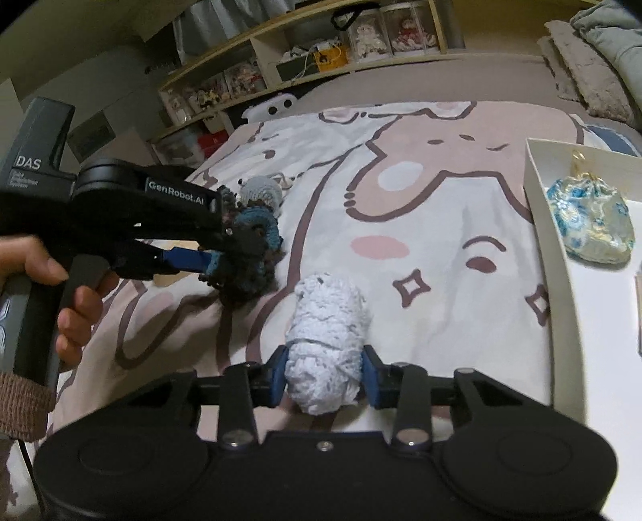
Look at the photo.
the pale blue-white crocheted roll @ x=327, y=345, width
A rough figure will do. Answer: Approx. 3 centimetres.
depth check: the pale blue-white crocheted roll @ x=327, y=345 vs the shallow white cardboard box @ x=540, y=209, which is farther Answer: The shallow white cardboard box.
